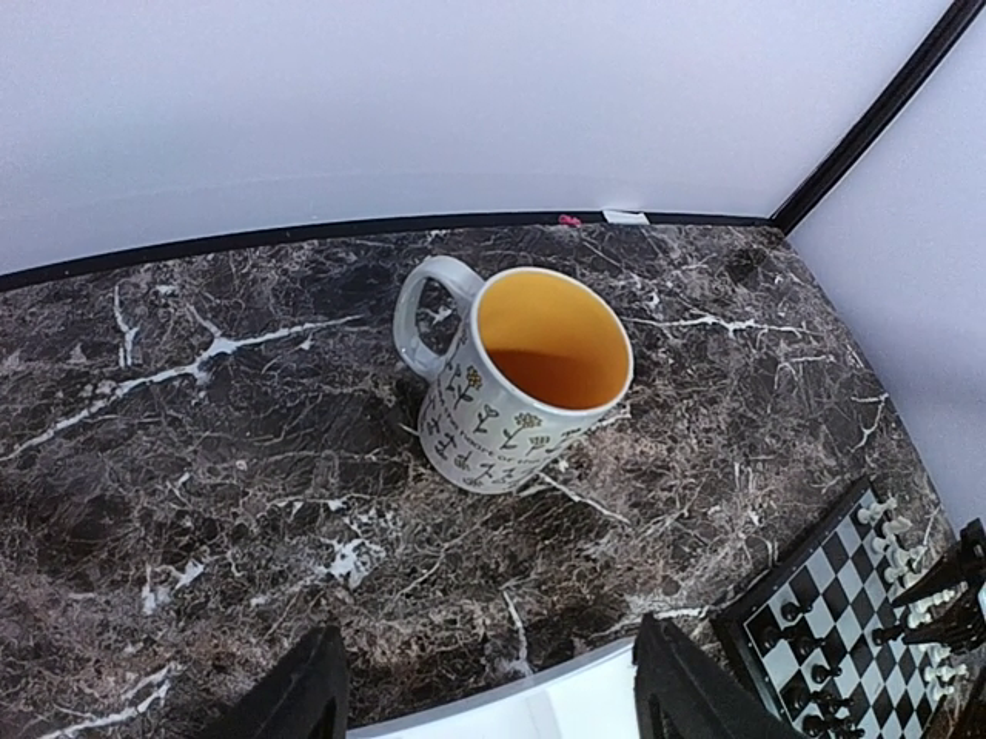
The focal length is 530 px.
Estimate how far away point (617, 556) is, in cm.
33.6
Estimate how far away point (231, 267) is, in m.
0.357
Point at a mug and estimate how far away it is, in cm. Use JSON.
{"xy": [535, 365], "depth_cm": 32.3}
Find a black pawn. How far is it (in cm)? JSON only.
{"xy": [820, 673], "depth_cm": 30.9}
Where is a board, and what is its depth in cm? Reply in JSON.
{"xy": [834, 573], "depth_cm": 36.7}
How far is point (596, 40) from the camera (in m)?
0.361
